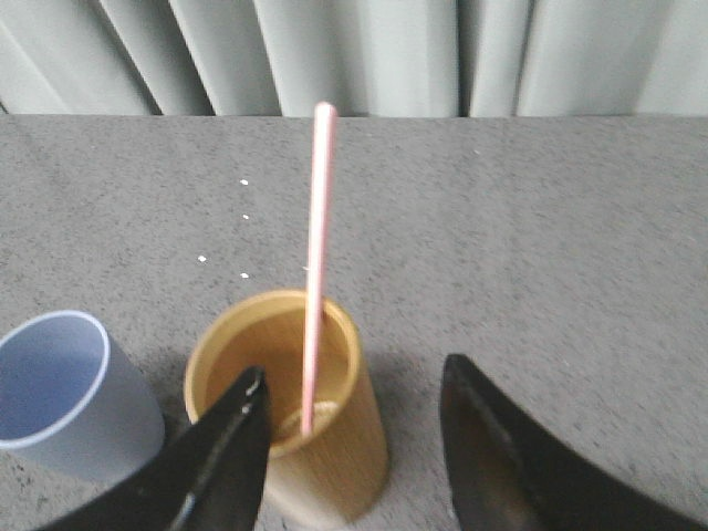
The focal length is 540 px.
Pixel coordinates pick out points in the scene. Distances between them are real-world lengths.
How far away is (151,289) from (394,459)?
24.9cm

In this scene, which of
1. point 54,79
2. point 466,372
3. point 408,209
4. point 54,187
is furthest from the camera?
point 54,79

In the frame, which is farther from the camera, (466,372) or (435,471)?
(435,471)

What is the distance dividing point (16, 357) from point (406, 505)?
0.786 ft

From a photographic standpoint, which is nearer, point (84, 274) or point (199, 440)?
point (199, 440)

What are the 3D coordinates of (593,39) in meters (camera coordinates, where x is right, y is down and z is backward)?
(0.205, -0.180, -0.464)

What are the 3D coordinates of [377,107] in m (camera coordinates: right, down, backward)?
(0.028, -0.153, -0.575)

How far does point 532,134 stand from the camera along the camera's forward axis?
0.509 metres

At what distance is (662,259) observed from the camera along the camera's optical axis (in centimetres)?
40.3

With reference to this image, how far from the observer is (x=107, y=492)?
2.76 inches

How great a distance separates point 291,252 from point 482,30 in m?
0.256

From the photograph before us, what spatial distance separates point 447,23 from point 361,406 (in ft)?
1.194

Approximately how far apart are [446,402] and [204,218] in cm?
43.2

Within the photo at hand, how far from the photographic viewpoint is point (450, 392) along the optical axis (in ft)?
0.338

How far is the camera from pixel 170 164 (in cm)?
56.3

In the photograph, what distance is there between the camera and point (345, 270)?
0.440 meters

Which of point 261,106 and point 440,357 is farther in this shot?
point 261,106

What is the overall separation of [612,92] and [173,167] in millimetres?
434

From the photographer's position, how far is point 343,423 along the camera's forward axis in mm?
232

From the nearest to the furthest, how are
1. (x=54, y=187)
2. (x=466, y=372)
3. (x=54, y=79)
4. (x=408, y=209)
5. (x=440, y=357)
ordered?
1. (x=466, y=372)
2. (x=440, y=357)
3. (x=408, y=209)
4. (x=54, y=187)
5. (x=54, y=79)

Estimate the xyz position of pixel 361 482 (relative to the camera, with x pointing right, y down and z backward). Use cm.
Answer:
(0.5, 11.9, -28.4)

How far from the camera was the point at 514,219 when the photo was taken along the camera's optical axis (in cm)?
44.9

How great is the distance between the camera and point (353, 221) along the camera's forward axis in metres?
0.474
